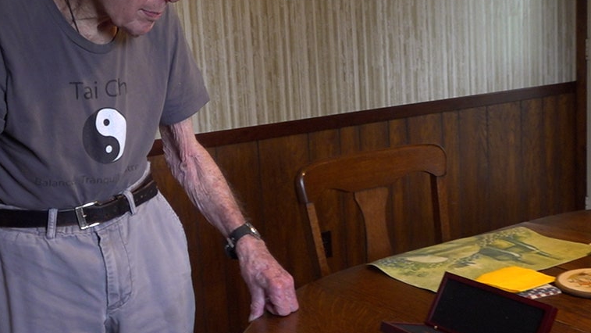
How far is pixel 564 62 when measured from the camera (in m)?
3.92

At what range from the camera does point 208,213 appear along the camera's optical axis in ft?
5.25

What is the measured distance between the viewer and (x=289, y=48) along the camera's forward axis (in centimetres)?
302

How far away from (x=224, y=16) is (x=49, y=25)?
5.18 feet

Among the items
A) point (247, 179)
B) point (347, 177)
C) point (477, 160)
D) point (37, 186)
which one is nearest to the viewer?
point (37, 186)

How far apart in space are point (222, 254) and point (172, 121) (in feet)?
4.72

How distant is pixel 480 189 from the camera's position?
3689 millimetres

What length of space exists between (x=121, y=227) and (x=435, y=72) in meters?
2.31

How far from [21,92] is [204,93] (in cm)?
45

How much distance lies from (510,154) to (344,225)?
1.03m

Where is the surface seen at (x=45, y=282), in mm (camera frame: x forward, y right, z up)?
(1337, -422, -196)

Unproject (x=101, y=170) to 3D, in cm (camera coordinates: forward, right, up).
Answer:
(136, -34, -1)

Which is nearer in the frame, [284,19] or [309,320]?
[309,320]

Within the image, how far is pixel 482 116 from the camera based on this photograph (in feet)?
11.9

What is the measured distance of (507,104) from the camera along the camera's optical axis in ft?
12.2

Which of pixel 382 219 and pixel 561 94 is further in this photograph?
pixel 561 94

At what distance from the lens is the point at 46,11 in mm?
1300

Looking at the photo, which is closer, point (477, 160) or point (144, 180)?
point (144, 180)

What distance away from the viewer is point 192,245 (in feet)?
9.48

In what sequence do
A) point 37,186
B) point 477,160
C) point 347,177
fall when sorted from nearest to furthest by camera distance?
1. point 37,186
2. point 347,177
3. point 477,160

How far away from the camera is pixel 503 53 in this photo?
12.1 feet

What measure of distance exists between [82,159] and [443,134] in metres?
2.39

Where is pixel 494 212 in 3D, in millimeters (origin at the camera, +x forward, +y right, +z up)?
(3748, 950, -218)
